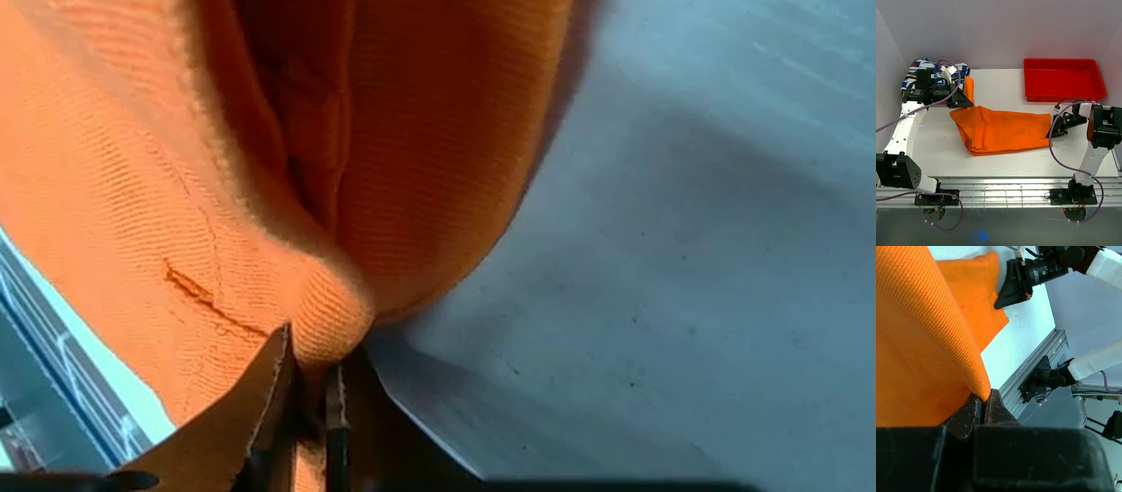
The distance from the fingertips to the orange cloth near <294, 125> is 5.9 cm.
